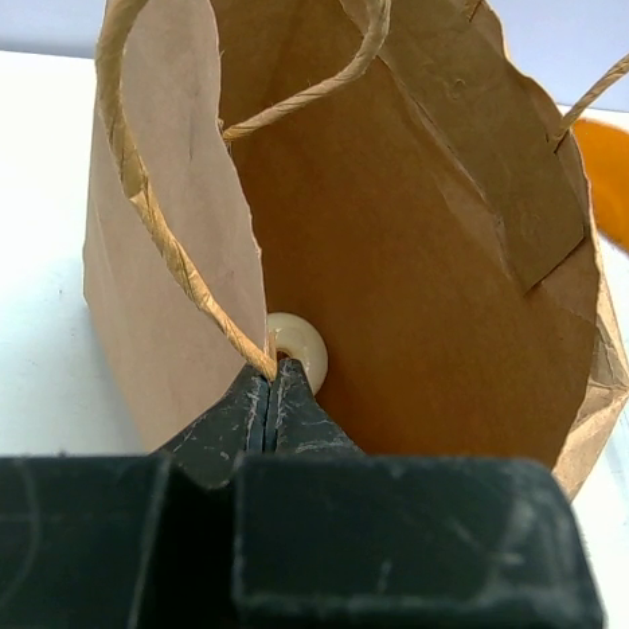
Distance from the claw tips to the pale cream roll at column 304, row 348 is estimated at 21.7 cm.
